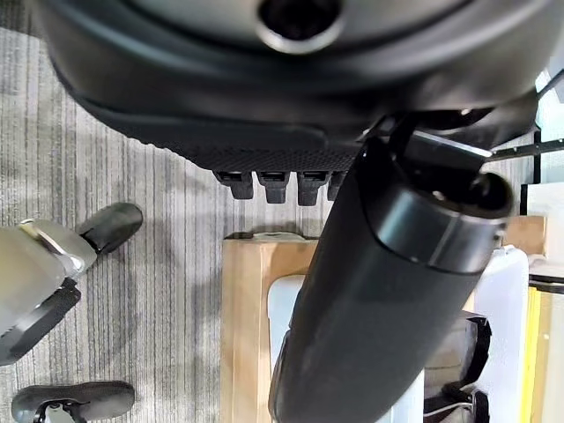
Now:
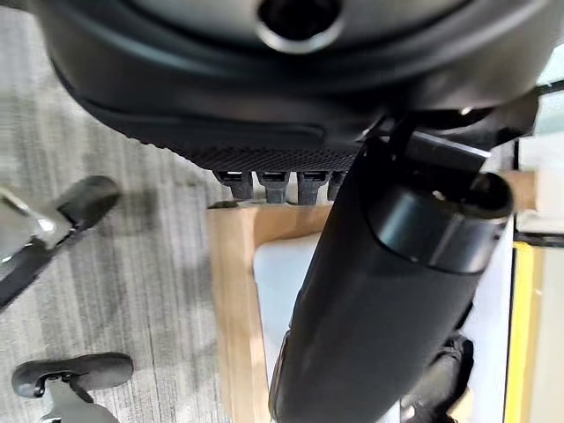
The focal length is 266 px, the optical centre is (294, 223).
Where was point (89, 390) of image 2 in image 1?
[88, 420]
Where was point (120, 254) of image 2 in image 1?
[135, 280]
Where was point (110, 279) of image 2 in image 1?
[123, 305]
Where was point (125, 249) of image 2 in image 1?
[141, 276]
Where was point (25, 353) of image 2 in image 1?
[28, 377]
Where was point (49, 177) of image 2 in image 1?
[79, 201]
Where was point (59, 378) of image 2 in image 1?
[60, 406]
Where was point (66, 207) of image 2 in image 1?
[90, 232]
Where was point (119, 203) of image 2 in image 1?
[142, 229]
